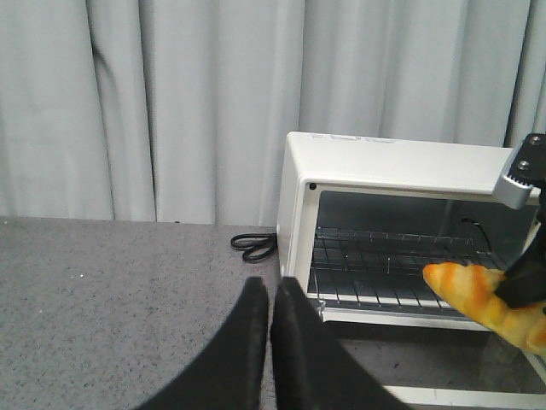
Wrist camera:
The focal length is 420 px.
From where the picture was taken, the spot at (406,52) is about 68 centimetres away.
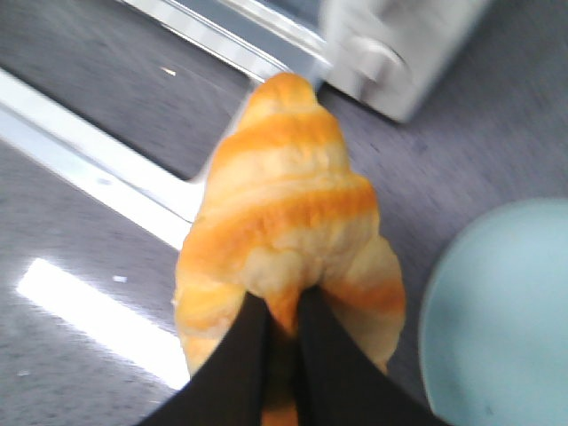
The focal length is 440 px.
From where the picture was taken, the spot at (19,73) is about 35 centimetres away.
